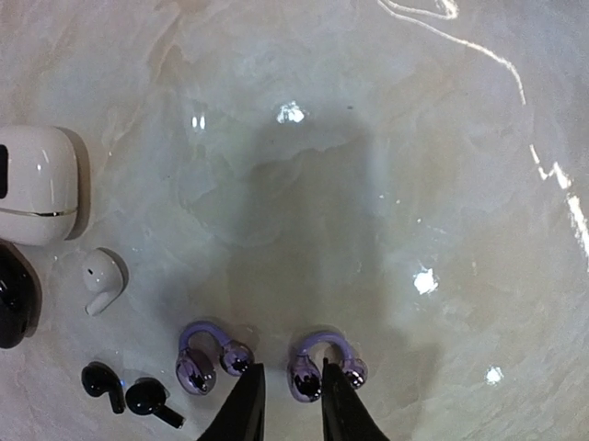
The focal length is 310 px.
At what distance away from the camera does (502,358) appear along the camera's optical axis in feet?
0.364

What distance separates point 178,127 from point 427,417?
16.3 cm

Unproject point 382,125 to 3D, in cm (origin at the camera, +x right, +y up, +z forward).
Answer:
(2.8, 2.8, 9.2)

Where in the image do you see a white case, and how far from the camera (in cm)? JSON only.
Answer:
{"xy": [36, 184], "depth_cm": 7.8}

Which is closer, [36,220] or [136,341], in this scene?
[36,220]

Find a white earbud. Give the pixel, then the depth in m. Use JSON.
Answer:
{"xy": [99, 278], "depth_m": 0.094}

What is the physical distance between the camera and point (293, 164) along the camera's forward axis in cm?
9.6

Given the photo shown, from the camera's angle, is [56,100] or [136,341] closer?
[56,100]

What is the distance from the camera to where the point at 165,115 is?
0.307 feet

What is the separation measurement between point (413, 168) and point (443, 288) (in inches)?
1.79

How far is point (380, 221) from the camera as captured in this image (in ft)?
0.325

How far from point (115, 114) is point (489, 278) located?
0.150 m

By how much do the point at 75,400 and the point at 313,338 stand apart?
0.144 meters

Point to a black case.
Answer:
(10,308)

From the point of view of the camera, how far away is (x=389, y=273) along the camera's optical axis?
0.103 metres

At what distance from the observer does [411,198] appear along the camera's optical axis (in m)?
0.097

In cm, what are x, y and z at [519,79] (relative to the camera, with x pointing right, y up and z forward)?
(8.3, 5.0, 8.6)

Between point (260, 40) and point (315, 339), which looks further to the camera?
point (315, 339)

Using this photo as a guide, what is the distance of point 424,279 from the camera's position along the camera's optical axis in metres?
0.103

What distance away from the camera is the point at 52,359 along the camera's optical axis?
12.0 centimetres
